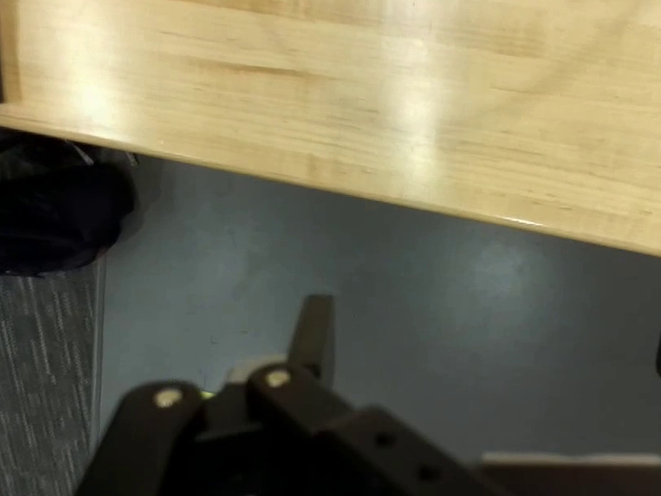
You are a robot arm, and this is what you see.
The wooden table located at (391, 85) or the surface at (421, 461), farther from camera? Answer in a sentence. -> As for the wooden table located at (391, 85) and the surface at (421, 461), the farther away is the wooden table located at (391, 85).
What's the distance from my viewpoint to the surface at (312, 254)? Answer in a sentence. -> The surface at (312, 254) lies at roughly 1.48 m from the camera.
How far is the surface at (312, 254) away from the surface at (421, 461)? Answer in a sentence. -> The 3D distance between the surface at (312, 254) and the surface at (421, 461) comes to 1.40 m.
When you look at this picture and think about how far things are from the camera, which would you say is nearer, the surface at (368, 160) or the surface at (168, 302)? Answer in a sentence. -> Weighing the surface at (368, 160) against the surface at (168, 302) for camera distance, the nearer is the surface at (368, 160).
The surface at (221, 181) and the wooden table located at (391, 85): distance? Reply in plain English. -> Straight-line distance, the surface at (221, 181) to the wooden table located at (391, 85): 1.17 m.
